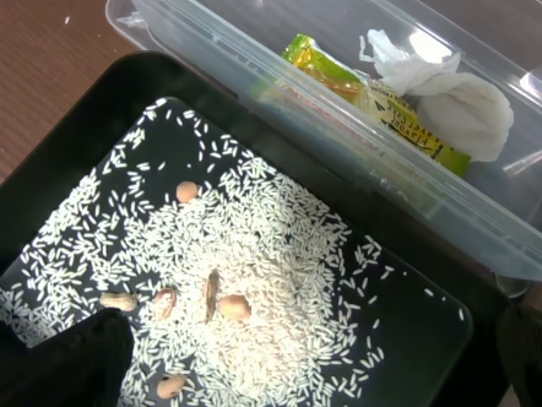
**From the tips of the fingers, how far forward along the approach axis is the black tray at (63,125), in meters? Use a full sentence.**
Projected onto the approach axis, the distance from the fingertips to the black tray at (63,125) comes to 0.138 m.

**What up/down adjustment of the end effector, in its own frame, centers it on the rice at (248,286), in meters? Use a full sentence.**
The gripper's vertical error to the rice at (248,286), expressed in its own frame, is 0.083 m down.

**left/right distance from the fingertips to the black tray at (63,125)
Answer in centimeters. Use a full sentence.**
The arm's lateral step to align the jaws with the black tray at (63,125) is 13.5 cm left.

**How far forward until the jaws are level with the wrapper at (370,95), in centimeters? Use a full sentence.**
The gripper's remaining advance to be level with the wrapper at (370,95) is 17.5 cm.

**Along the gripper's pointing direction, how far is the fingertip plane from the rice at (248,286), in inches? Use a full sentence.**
The gripper's remaining advance to be level with the rice at (248,286) is 4.5 in.

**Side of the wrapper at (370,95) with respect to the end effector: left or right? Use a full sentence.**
With respect to the fingers, the wrapper at (370,95) is located on the right.

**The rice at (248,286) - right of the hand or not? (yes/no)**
no

